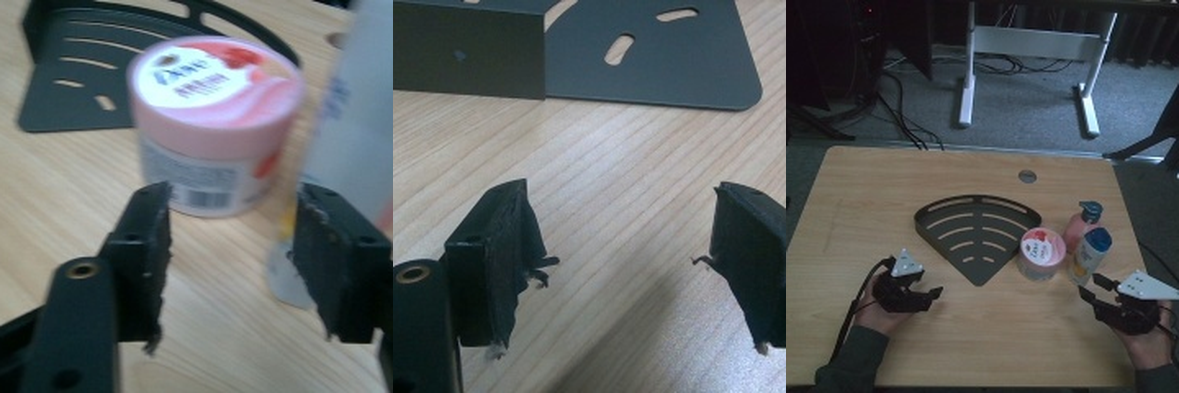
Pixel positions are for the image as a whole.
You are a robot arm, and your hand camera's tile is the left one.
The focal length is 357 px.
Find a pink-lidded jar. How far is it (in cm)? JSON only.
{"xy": [217, 123], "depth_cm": 17.0}
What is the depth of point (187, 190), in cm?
20.1
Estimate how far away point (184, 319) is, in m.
0.178
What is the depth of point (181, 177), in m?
0.194
